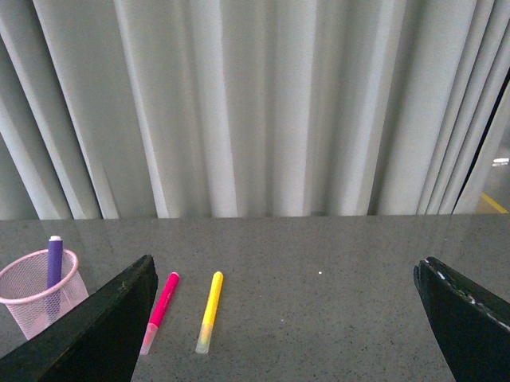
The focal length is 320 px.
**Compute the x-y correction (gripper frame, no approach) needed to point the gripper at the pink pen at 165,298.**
It's 14 centimetres to the left and 29 centimetres down in the gripper's frame.

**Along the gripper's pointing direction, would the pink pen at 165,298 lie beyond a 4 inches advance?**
yes

